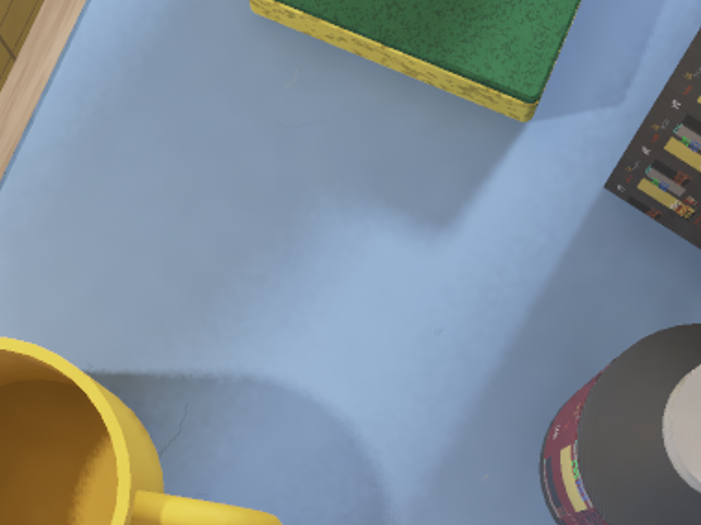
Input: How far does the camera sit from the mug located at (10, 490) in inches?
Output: Around 22.0 inches
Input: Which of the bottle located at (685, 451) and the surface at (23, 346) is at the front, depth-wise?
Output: The bottle located at (685, 451)
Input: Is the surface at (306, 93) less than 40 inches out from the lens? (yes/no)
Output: Yes
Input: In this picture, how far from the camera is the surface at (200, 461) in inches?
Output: Around 22.2 inches
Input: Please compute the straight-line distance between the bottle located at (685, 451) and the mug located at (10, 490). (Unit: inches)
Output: Around 9.1 inches
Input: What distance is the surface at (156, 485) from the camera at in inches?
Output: Around 21.3 inches
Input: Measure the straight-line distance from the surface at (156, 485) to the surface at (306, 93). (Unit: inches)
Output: Around 4.9 inches
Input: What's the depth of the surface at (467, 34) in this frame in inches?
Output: Around 21.7 inches
